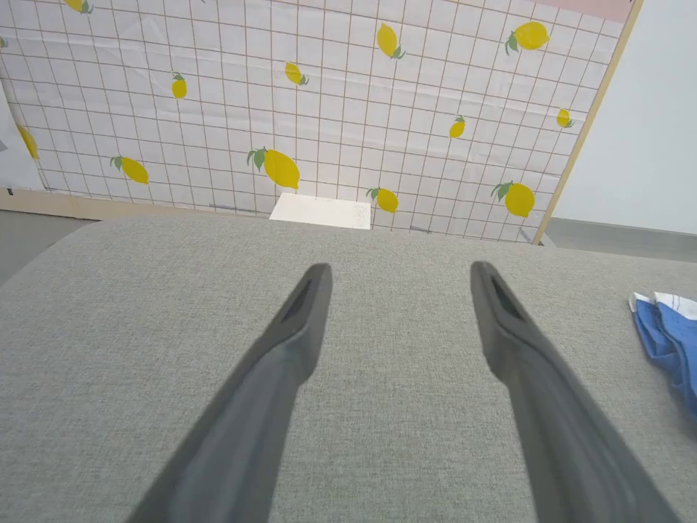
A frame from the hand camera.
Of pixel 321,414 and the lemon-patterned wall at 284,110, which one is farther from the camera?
the lemon-patterned wall at 284,110

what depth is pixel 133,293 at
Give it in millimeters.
270 mm

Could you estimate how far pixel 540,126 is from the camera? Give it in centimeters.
72.8 cm

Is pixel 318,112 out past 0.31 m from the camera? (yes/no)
yes

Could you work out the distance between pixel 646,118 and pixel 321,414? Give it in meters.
1.161 m

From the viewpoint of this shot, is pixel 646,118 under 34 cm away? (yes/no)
no

